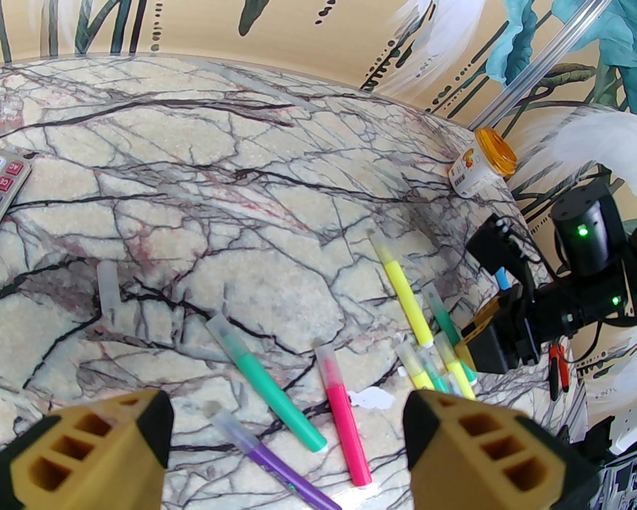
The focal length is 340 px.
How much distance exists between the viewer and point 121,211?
0.808ft

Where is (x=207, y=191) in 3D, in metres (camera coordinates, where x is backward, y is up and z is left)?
(-0.293, 0.048, 0.073)

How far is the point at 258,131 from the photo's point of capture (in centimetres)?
35.9

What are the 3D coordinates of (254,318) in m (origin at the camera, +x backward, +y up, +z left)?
(-0.254, -0.058, 0.027)

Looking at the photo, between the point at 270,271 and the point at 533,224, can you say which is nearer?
the point at 270,271

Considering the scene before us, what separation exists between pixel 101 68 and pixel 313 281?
0.352 metres

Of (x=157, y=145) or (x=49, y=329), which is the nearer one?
(x=49, y=329)

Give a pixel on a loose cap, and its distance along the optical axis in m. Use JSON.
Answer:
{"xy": [107, 292], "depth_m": 0.213}

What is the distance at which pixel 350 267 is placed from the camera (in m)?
0.321

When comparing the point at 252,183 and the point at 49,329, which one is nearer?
the point at 49,329

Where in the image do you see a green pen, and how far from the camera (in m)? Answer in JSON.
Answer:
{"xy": [273, 393], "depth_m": 0.219}

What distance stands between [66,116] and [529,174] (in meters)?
0.919

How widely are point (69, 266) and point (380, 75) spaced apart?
0.578 m

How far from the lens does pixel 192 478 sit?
6.86 inches

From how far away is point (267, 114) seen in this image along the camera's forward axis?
381 millimetres

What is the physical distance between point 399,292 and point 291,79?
33.6cm

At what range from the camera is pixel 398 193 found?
1.363ft

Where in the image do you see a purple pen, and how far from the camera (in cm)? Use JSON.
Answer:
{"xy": [279, 462], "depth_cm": 19.4}

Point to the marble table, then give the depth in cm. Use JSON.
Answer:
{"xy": [199, 164], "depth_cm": 30.3}

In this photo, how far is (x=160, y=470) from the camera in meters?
0.075

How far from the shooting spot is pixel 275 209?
31.5cm

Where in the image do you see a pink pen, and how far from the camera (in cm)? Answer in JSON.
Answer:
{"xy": [343, 414], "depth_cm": 23.2}
